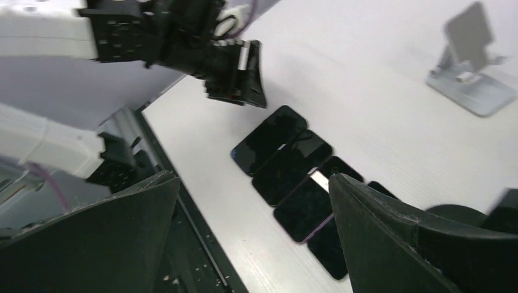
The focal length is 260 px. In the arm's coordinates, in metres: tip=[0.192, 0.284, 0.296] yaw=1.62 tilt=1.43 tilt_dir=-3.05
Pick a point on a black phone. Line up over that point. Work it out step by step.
Black phone: at (324, 244)
Spot straight below the gripper: (320, 255)
Gap right in the image ≈ 0.008 m
Gap up in the image ≈ 0.015 m
Image right, in the arm's axes = (cos(yaw), sin(yaw)) = (cos(1.62), sin(1.62)) = (-0.049, 0.999)
Image up, in the arm's axes = (-sin(yaw), cos(yaw)) = (-0.999, -0.049)
Move = gap right × image right + gap up × image up = 0.008 × (-0.049, 0.999) + 0.015 × (-0.999, -0.049) = (-0.015, 0.007) m
New position = tip + move = (0.192, 0.284) + (-0.015, 0.007) = (0.177, 0.291) m
Distance to move = √((-0.015)² + 0.007²) = 0.017 m
Lined up before moving (within 0.02 m)? 0.017 < 0.02, so yes
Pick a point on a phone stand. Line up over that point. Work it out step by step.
Phone stand: at (457, 79)
Spot straight below the gripper: (320, 255)
Gap right in the image ≈ 0.237 m
Gap up in the image ≈ 0.225 m
Image right, in the arm's axes = (cos(yaw), sin(yaw)) = (cos(1.62), sin(1.62)) = (-0.049, 0.999)
Image up, in the arm's axes = (-sin(yaw), cos(yaw)) = (-0.999, -0.049)
Move = gap right × image right + gap up × image up = 0.237 × (-0.049, 0.999) + 0.225 × (-0.999, -0.049) = (-0.236, 0.226) m
New position = tip + move = (0.192, 0.284) + (-0.236, 0.226) = (-0.044, 0.510) m
Distance to move = √((-0.236)² + 0.226²) = 0.327 m
Lined up before moving (within 0.02 m)? 0.327 ≥ 0.02, so no
